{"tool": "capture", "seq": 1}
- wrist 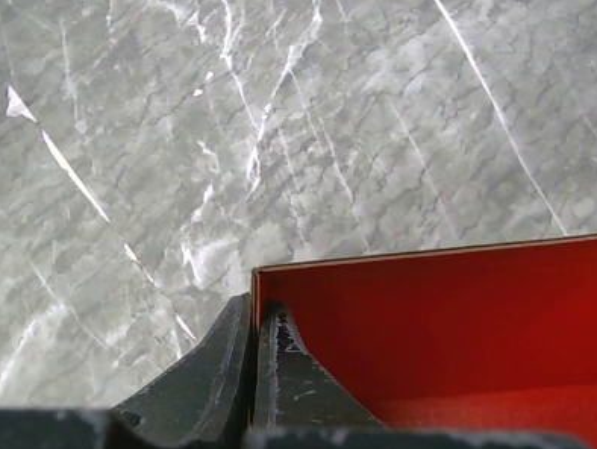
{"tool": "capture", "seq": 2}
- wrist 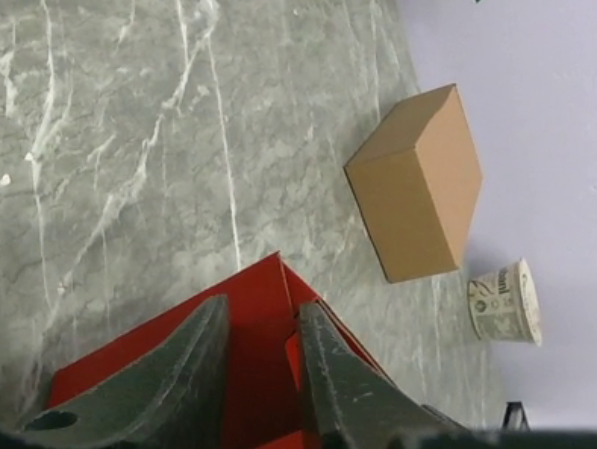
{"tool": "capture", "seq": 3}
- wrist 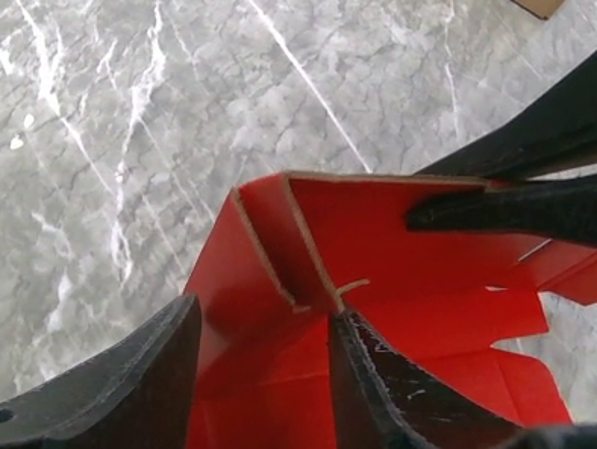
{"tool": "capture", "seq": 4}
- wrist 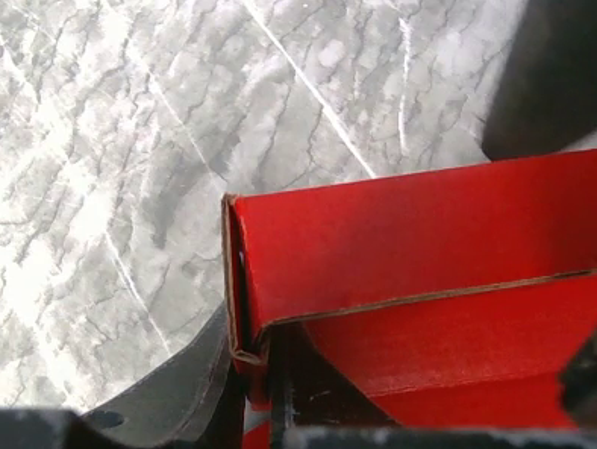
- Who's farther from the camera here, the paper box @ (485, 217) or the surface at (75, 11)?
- It would be the surface at (75, 11).
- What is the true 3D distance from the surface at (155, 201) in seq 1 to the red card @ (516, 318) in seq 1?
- Looks like 15.7 cm.
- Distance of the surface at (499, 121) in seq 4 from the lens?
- 11.4 cm from the camera.
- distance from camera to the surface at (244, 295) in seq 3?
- 13.1 cm.
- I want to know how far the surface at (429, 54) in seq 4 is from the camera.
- Its depth is about 19.1 cm.
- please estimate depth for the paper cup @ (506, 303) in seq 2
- The depth is 59.0 cm.
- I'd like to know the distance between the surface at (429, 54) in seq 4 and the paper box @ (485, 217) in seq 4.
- Close to 11.5 cm.
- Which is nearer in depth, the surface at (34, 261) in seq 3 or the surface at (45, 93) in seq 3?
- It looks like the surface at (34, 261) in seq 3 is nearer.
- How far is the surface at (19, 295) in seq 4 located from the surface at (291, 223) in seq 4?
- Roughly 10.8 cm.
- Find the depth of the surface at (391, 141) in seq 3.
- I'd estimate 26.6 cm.
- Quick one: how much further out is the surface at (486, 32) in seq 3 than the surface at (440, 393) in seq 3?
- Looks like 24.7 cm.
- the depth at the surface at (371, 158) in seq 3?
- It's roughly 25.7 cm from the lens.
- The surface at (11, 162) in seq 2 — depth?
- Somewhere near 18.1 cm.
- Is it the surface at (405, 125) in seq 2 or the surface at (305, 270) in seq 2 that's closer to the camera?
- Should be the surface at (305, 270) in seq 2.
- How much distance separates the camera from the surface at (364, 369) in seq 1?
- Approximately 18.2 cm.
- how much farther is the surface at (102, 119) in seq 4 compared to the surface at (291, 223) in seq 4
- By about 8.9 cm.
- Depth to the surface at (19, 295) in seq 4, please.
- Around 16.3 cm.
